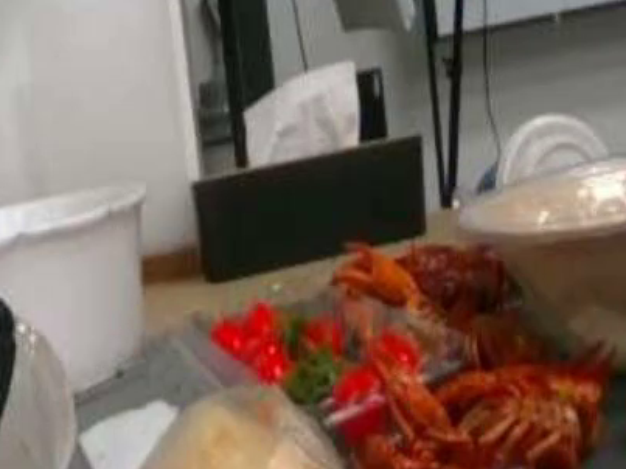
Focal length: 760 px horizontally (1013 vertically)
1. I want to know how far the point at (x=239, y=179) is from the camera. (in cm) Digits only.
72.8
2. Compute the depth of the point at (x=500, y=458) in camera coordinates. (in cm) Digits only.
28.2
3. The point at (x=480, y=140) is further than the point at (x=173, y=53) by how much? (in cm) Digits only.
235.7
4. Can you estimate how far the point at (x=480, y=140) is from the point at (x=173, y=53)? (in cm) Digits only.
250.3
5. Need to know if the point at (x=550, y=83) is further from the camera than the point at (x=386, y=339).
Yes.
